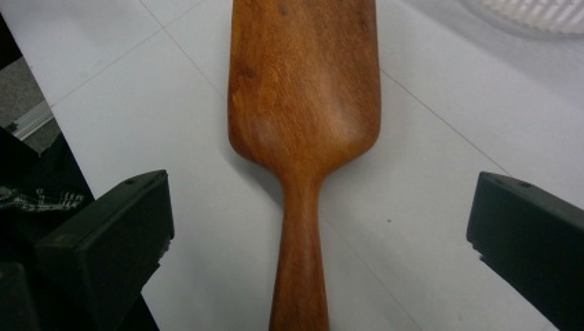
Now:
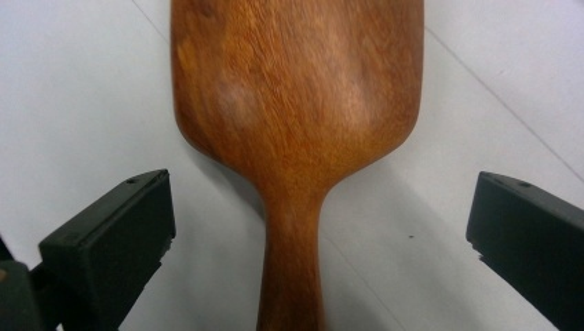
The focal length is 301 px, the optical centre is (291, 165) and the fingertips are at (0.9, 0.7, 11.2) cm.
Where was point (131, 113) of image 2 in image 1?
[196, 142]
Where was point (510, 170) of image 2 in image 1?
[461, 172]
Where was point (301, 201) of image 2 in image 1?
[305, 183]
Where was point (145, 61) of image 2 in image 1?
[207, 109]
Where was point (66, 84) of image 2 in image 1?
[155, 125]
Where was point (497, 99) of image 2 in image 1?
[448, 125]
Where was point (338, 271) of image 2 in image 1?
[336, 245]
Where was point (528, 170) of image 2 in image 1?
[474, 172]
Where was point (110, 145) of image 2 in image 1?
[181, 163]
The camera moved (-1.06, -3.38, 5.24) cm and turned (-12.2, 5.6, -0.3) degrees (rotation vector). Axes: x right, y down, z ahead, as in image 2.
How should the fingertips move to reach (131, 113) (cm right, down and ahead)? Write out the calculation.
In image 1: (196, 142)
Lens distortion: small
Without the rotation = (196, 142) rotated by (12.2, -5.6, 0.3) degrees = (158, 73)
Shift in y = 73 − 113 = -40 px
Pixels from centre = 73 − 165 = -92 px
Depth = (focal length × move down − pixels from centre × move ahead) / shift = (301 × (-3.38) − (-92) × 5.24) / (-40) = (-1017.38 − (-482.08)) / (-40) = -535.3 / (-40) = 13.4 cm
Right of the camera = (x − centre x) × depth / focal length = (131 − 291) × 13.4 / 301 = -7.1 cm
Down from the camera = (y − centre y) × depth / focal length = (113 − 165) × 13.4 / 301 = -2.3 cm
From the fingertips = (right, down, depth) − fingertips = (-7.1, -2.3, 13.4) − (0.9, 0.7, 11.2) = (-8.0, -3.0, 2.2) cm
Between the fingers? no
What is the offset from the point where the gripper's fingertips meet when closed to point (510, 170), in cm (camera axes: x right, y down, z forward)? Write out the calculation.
In image 1: (461, 172)
Lens distortion: small
Without the rotation = (461, 172) rotated by (12.2, -5.6, 0.3) degrees = (427, 109)
Shift in x = 427 − 510 = -83 px
Pixels from centre = 427 − 291 = 136 px
Depth = (focal length × move right − pixels from centre × move ahead) / shift = (301 × (-1.06) − 136 × 5.24) / (-83) = (-319.06 − 712.64) / (-83) = -1031.7 / (-83) = 12.4 cm
Right of the camera = (x − centre x) × depth / focal length = (510 − 291) × 12.4 / 301 = 9.0 cm
Down from the camera = (y − centre y) × depth / focal length = (170 − 165) × 12.4 / 301 = 0.2 cm
From the fingertips = (right, down, depth) − fingertips = (9.0, 0.2, 12.4) − (0.9, 0.7, 11.2) = (8.1, -0.5, 1.2) cm
Between the fingers? no
